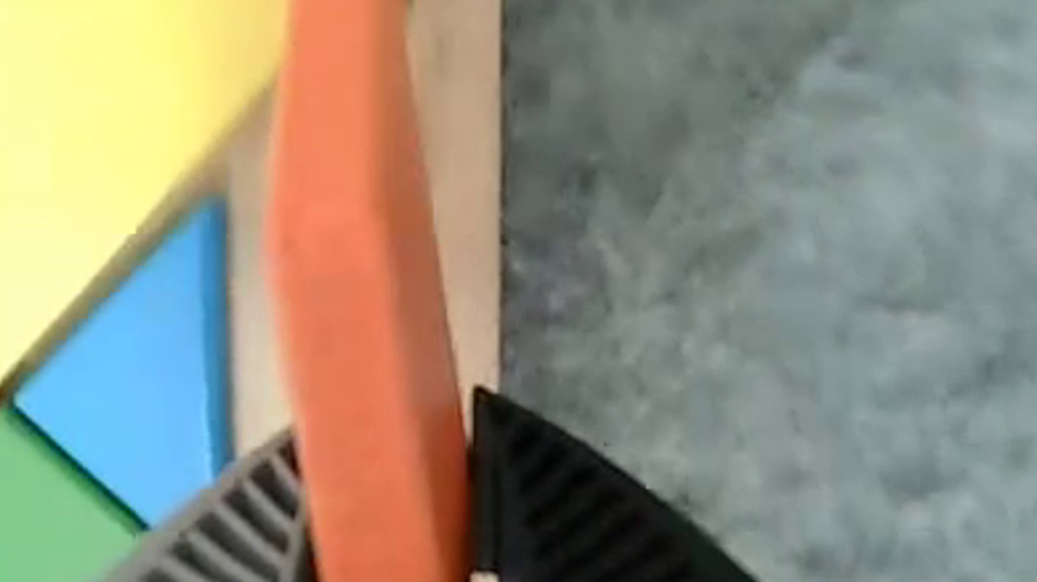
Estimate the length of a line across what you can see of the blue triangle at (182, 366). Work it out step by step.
Actual size ≈ 1.9 cm
Endpoints: (109, 296), (226, 408)
Size in the image = √((226 - 109)² + (408 - 296)²) = 162 px
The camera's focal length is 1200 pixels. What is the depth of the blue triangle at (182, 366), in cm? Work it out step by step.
Distance from the camera = focal length · actual size / size in the image = 1200 · 1.9 / 162 = 14.1 cm
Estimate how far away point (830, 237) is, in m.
0.148
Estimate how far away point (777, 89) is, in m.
0.144
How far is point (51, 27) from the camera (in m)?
0.132
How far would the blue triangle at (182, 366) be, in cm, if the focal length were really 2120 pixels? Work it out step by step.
Distance from the camera = focal length · actual size / size in the image = 2120 · 1.9 / 162 = 24.9 cm
